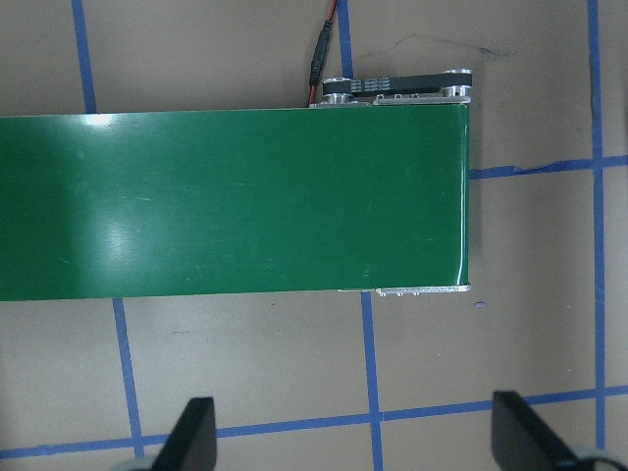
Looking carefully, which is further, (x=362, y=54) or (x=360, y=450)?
(x=360, y=450)

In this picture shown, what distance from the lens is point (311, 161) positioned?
366mm

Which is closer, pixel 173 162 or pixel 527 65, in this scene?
pixel 173 162

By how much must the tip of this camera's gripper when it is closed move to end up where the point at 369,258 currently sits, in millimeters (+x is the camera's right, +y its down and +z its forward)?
(30, -38, 218)

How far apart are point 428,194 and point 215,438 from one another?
0.903ft

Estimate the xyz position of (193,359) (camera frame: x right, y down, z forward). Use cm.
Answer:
(-12.6, 12.7, 45.1)

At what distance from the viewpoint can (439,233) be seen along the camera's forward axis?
377 mm

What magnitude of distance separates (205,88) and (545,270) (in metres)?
0.373

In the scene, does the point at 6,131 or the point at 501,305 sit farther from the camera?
the point at 501,305

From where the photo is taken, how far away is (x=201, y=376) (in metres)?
0.454

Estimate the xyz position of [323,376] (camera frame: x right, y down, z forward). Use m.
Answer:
(0.003, 0.145, 0.458)

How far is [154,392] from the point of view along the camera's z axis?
1.490ft

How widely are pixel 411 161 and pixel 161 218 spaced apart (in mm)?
208

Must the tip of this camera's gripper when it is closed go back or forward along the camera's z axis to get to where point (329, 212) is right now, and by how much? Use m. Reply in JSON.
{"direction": "forward", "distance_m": 0.212}

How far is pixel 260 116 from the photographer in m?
0.360

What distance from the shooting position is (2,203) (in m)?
0.363

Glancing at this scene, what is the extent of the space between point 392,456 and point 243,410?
163 mm

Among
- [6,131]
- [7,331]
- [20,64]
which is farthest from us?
[7,331]

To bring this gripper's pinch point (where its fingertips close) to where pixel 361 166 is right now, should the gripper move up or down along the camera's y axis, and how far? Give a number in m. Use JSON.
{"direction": "up", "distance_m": 0.114}

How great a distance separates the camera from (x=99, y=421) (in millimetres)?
456

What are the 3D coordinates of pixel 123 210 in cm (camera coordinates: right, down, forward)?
(-15.9, -1.8, 36.6)

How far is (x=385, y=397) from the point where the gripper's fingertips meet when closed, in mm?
328

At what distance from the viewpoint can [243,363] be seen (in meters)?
0.454

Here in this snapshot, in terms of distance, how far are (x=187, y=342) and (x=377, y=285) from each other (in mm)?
202

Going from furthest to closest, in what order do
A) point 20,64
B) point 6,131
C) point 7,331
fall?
point 7,331, point 20,64, point 6,131

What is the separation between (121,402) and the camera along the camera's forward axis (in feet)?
1.491

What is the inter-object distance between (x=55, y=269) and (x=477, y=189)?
0.382m
